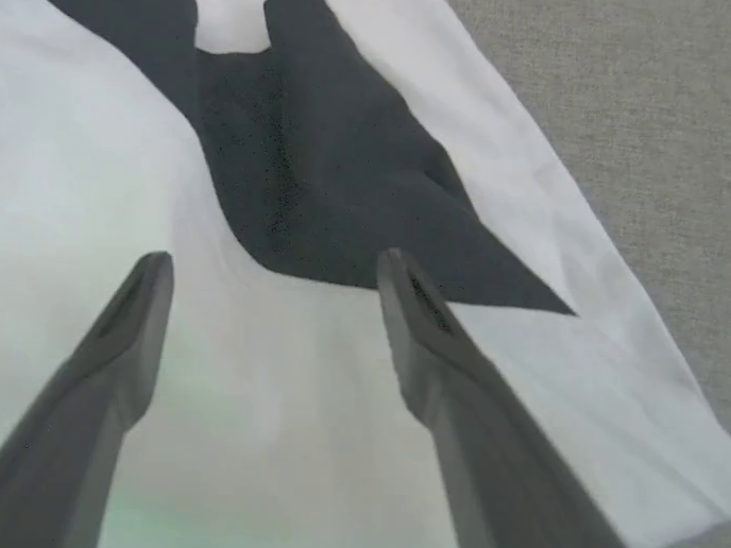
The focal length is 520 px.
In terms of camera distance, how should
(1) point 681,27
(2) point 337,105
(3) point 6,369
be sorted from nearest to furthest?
(3) point 6,369 → (2) point 337,105 → (1) point 681,27

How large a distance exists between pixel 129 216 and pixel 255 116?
56 mm

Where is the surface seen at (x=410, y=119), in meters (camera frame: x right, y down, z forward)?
(0.014, -0.051, 0.173)

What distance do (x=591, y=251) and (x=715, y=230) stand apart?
42 millimetres

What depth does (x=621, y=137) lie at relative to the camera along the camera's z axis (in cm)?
19.0

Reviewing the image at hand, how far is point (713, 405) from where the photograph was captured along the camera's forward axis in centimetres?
17.7

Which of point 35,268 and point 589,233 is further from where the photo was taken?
point 589,233

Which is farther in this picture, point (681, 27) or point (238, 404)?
point (681, 27)

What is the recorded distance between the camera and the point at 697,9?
205mm

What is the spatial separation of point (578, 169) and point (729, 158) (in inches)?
1.98

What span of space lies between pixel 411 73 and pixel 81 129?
0.12 metres

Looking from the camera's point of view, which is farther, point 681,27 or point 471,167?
point 681,27

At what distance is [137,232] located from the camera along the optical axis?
0.13 metres

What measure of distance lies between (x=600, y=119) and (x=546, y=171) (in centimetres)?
2.9

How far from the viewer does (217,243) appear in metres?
0.14

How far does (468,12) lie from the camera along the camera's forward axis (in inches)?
7.69

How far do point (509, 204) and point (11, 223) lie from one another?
0.488 ft

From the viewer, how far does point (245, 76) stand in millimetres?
168

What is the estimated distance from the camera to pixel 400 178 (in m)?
0.16

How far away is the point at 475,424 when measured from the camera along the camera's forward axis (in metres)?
0.08

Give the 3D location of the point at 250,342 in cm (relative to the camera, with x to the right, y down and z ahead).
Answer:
(-3.1, 1.8, 13.7)

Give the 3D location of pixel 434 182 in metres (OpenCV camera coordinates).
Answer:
(0.020, -0.028, 0.165)

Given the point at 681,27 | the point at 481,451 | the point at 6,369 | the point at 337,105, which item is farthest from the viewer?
the point at 681,27
